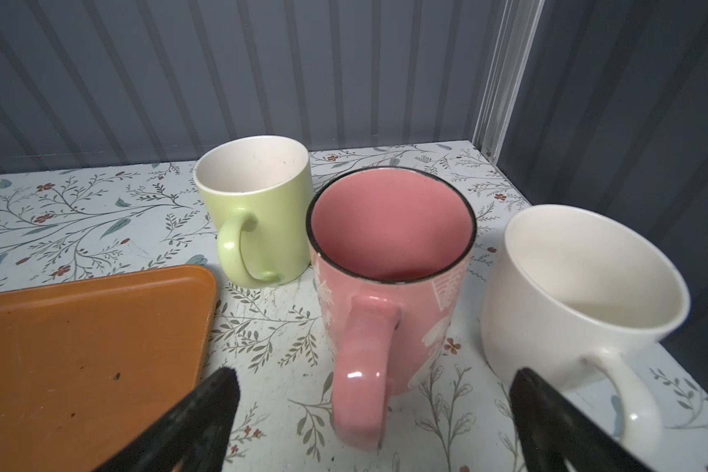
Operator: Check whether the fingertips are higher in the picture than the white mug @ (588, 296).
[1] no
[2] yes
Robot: 1
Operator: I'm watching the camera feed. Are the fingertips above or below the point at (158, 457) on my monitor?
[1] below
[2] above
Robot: 2
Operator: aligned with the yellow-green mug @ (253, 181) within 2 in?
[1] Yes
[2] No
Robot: 2
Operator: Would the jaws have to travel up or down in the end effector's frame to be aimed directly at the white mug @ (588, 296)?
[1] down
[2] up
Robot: 1
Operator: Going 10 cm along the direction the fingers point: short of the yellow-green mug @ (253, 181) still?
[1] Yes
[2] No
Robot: 1
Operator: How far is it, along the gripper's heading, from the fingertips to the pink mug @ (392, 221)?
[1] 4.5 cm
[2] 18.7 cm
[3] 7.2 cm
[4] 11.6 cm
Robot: 4
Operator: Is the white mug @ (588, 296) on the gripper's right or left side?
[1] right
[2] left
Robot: 1
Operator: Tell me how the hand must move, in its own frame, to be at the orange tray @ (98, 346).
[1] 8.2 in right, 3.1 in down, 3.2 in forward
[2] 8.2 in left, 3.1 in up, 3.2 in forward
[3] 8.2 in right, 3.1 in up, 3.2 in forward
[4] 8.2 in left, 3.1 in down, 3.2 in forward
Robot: 4
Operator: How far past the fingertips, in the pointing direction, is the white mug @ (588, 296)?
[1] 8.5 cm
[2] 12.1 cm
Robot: 1
